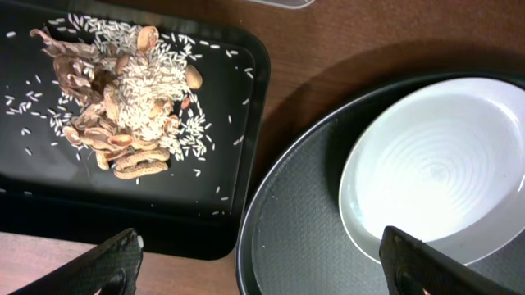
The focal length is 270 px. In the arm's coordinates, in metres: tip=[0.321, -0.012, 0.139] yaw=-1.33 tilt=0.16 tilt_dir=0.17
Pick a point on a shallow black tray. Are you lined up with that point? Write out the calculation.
Shallow black tray: at (84, 205)
Where the gripper would land: (260, 137)
Offset right in the image: about -0.168 m
Offset up in the image: about -0.067 m
Image right, in the arm's axes = (cos(yaw), sin(yaw)) = (cos(-1.33), sin(-1.33)) = (0.238, -0.971)
Image up, in the arm's axes = (-sin(yaw), cos(yaw)) = (0.971, 0.238)
Move = offset right * image right + offset up * image up = -0.168 * (0.238, -0.971) + (-0.067) * (0.971, 0.238) = (-0.105, 0.147) m
New position = tip + move = (0.321, -0.012) + (-0.105, 0.147) = (0.216, 0.135) m
Distance to move = sqrt((-0.105)^2 + 0.147^2) = 0.181 m
Lined up (within 0.02 m)? 0.181 >= 0.02, so no
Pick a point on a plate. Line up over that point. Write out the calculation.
Plate: at (432, 177)
Where the gripper would land: (260, 137)
Offset right in the image: about 0.165 m
Offset up in the image: about -0.038 m
Image right, in the arm's axes = (cos(yaw), sin(yaw)) = (cos(-1.33), sin(-1.33)) = (0.238, -0.971)
Image up, in the arm's axes = (-sin(yaw), cos(yaw)) = (0.971, 0.238)
Move = offset right * image right + offset up * image up = 0.165 * (0.238, -0.971) + (-0.038) * (0.971, 0.238) = (0.002, -0.169) m
New position = tip + move = (0.321, -0.012) + (0.002, -0.169) = (0.323, -0.181) m
Distance to move = sqrt(0.002^2 + (-0.169)^2) = 0.169 m
Lined up to begin with (within 0.02 m)? 0.169 >= 0.02, so no
